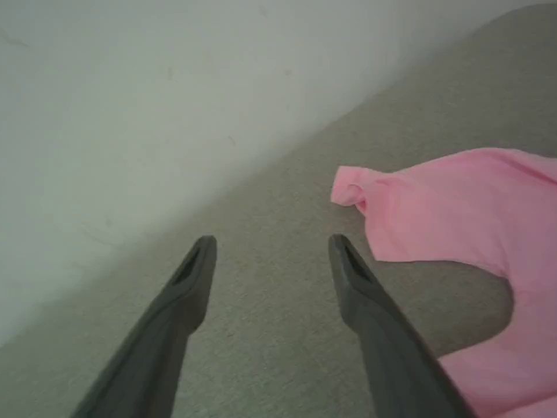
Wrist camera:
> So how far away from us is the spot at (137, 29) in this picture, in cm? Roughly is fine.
31 centimeters
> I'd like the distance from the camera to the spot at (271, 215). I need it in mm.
314 millimeters
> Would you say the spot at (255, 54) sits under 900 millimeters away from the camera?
yes
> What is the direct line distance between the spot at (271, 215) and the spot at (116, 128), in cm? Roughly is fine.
24 centimeters
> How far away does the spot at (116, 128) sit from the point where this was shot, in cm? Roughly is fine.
37 centimeters
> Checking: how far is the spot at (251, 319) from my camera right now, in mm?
235 millimeters
